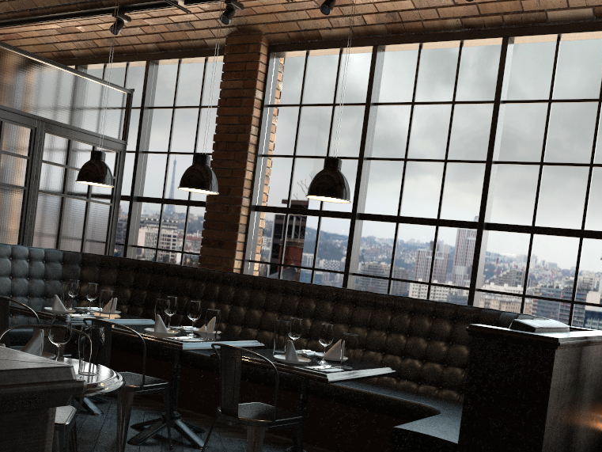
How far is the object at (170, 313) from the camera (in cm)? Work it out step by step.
Edges: (172, 295), (168, 330)
True size ≈ 25.5 cm
Apparent size = sqrt((172 - 168)^2 + (330 - 295)^2) = 35 px
Focal length ≈ 700 px
Distance = focal length * true size / apparent size = 700 * 25.5 / 35 = 510.0 cm
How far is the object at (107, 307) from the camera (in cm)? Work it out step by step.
Edges: (91, 309), (116, 305)
True size ≈ 21.1 cm
Apparent size = sqrt((116 - 91)^2 + (309 - 305)^2) = 25 px
Distance = focal length * true size / apparent size = 700 * 21.1 / 25 = 590.8 cm
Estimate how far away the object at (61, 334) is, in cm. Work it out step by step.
Edges: (55, 316), (55, 359)
True size ≈ 18.6 cm
Apparent size = 359 - 316 = 43 px
Distance = focal length * true size / apparent size = 700 * 18.6 / 43 = 302.8 cm
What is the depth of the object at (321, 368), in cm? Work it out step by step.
Edges: (304, 367), (344, 369)
True size ≈ 23.8 cm
Apparent size = sqrt((344 - 304)^2 + (369 - 367)^2) = 40 px
Distance = focal length * true size / apparent size = 700 * 23.8 / 40 = 416.5 cm
